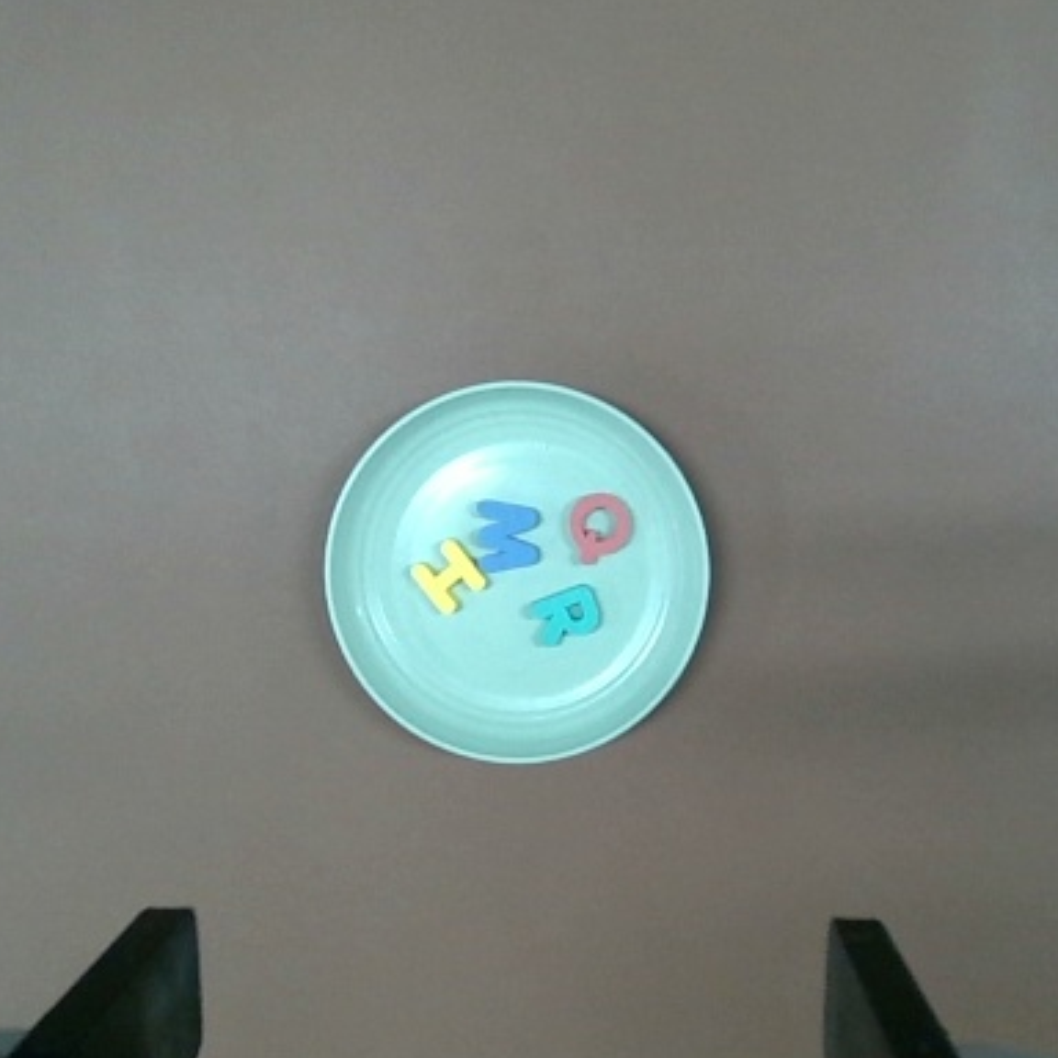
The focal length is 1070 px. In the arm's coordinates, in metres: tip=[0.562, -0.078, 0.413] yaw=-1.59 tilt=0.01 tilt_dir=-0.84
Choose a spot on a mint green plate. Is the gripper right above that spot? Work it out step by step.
Mint green plate: pixel (557, 654)
Spot straight below the gripper: (559, 622)
Error right in the image ≈ -0.002 m
Error up in the image ≈ -0.018 m
Image right, in the arm's axes = (cos(yaw), sin(yaw)) = (cos(-1.59), sin(-1.59)) = (-0.019, -1.000)
Image up, in the arm's axes = (-sin(yaw), cos(yaw)) = (1.000, -0.019)
Move = error right × image right + error up × image up = -0.002 × (-0.019, -1.000) + (-0.018) × (1.000, -0.019) = (-0.018, 0.002) m
New position = tip + move = (0.562, -0.078) + (-0.018, 0.002) = (0.544, -0.076) m
Distance to move = √((-0.018)² + 0.002²) = 0.018 m
Lined up (within 0.02 m)? 0.018 < 0.02, so yes
